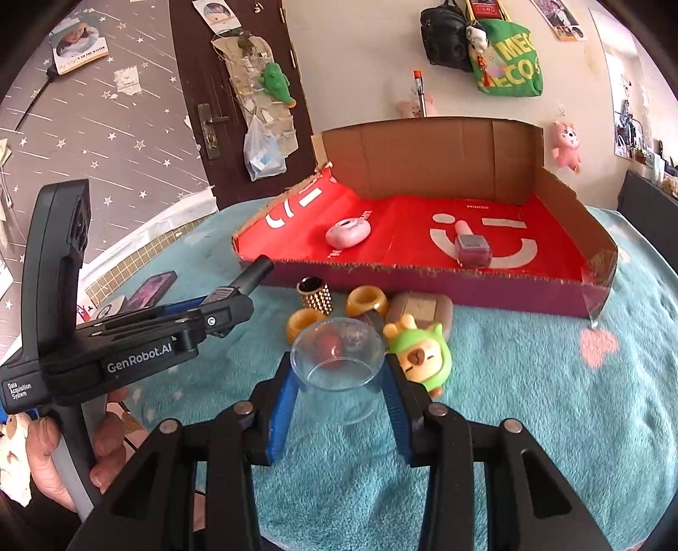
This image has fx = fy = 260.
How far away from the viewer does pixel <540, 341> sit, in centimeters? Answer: 15.0 cm
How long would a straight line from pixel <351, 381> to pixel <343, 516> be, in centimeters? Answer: 8.0 cm
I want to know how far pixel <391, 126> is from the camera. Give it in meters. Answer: 0.338 m
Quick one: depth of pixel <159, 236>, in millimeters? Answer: 715 mm
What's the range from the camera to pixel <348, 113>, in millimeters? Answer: 1209 mm
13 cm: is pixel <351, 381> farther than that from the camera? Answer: no
